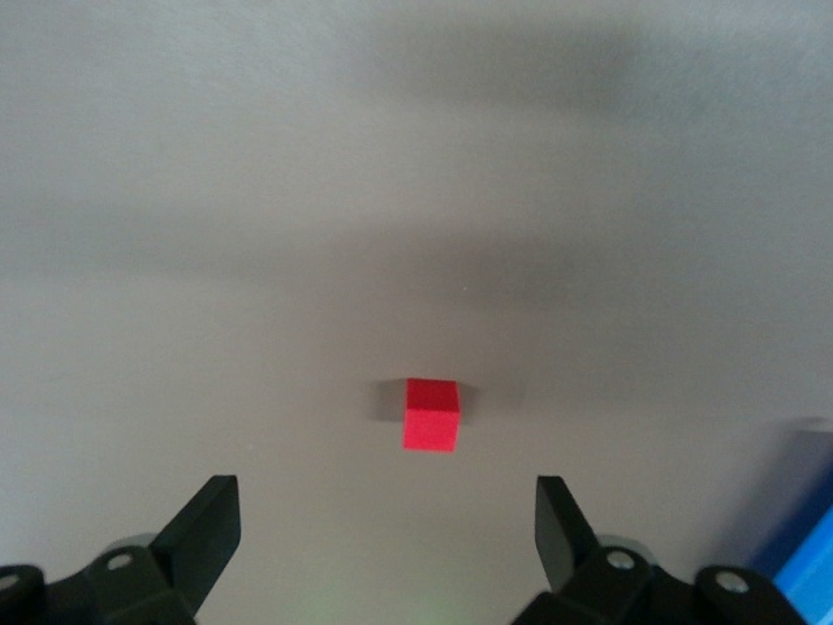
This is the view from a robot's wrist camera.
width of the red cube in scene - 4 cm
